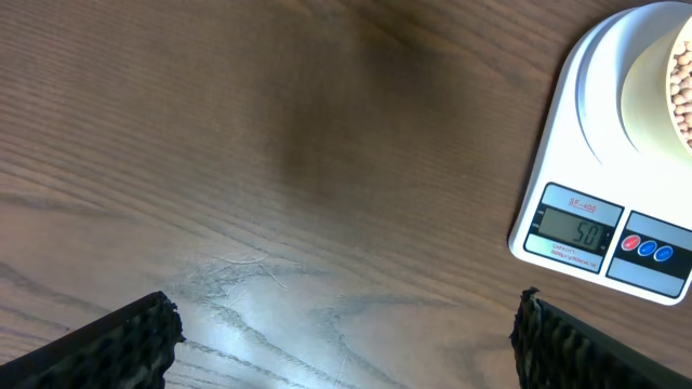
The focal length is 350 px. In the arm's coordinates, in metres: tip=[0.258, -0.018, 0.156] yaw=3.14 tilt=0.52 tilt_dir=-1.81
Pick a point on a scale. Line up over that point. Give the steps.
Scale: pixel (601, 230)
Where the gripper would land: (317, 250)
Error right in the image ≈ 0.215 m
Error up in the image ≈ 0.016 m
Image right, in the arm's axes = (cos(yaw), sin(yaw)) = (cos(3.14), sin(3.14)) = (-1.000, 0.002)
Image up, in the arm's axes = (-sin(yaw), cos(yaw)) = (-0.002, -1.000)
Move = error right * image right + error up * image up = 0.215 * (-1.000, 0.002) + 0.016 * (-0.002, -1.000) = (-0.215, -0.016) m
New position = tip + move = (0.258, -0.018) + (-0.215, -0.016) = (0.043, -0.034) m
Length of the move = sqrt((-0.215)^2 + (-0.016)^2) = 0.216 m
Lined up already (within 0.02 m)? 0.216 >= 0.02, so no
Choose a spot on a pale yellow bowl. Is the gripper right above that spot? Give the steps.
Pale yellow bowl: pixel (654, 135)
Where the gripper would land: (317, 250)
Error right in the image ≈ 0.218 m
Error up in the image ≈ 0.081 m
Image right, in the arm's axes = (cos(yaw), sin(yaw)) = (cos(3.14), sin(3.14)) = (-1.000, 0.002)
Image up, in the arm's axes = (-sin(yaw), cos(yaw)) = (-0.002, -1.000)
Move = error right * image right + error up * image up = 0.218 * (-1.000, 0.002) + 0.081 * (-0.002, -1.000) = (-0.218, -0.081) m
New position = tip + move = (0.258, -0.018) + (-0.218, -0.081) = (0.040, -0.099) m
Length of the move = sqrt((-0.218)^2 + (-0.081)^2) = 0.233 m
Lined up (within 0.02 m)? 0.233 >= 0.02, so no
